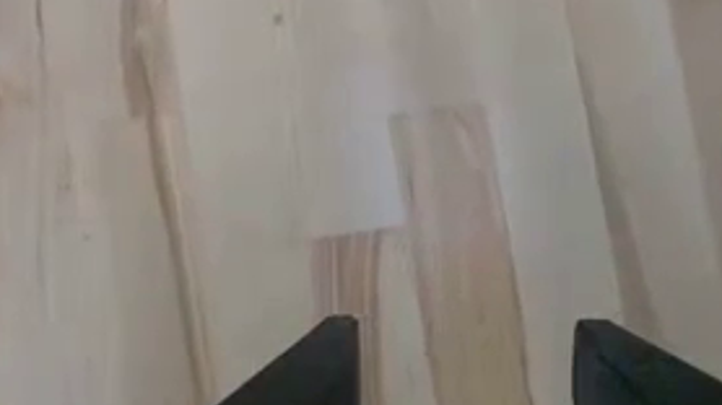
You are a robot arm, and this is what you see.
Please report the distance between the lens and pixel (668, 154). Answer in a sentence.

The estimated depth of pixel (668, 154) from the camera is 370mm.

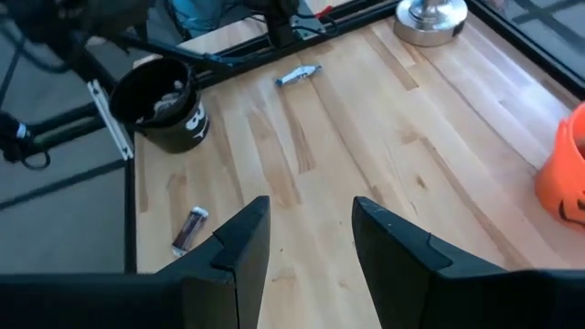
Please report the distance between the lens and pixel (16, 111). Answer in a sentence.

The estimated depth of pixel (16, 111) from the camera is 2345mm.

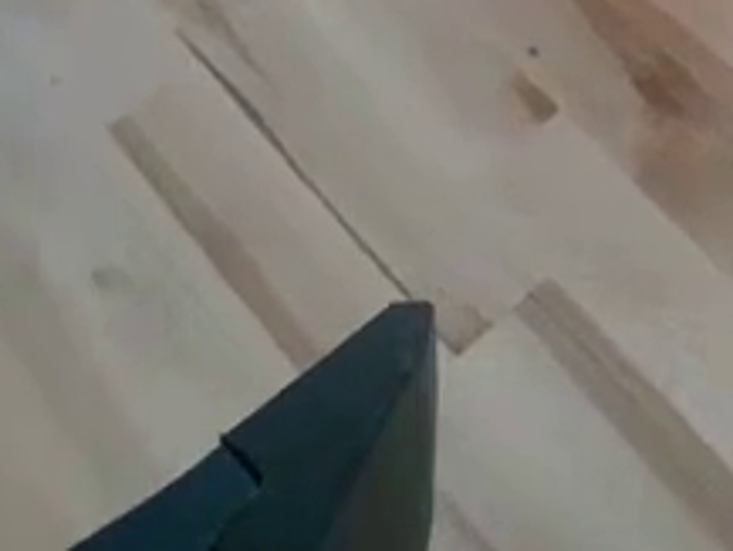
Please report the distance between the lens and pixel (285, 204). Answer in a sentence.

The estimated depth of pixel (285, 204) from the camera is 408mm.

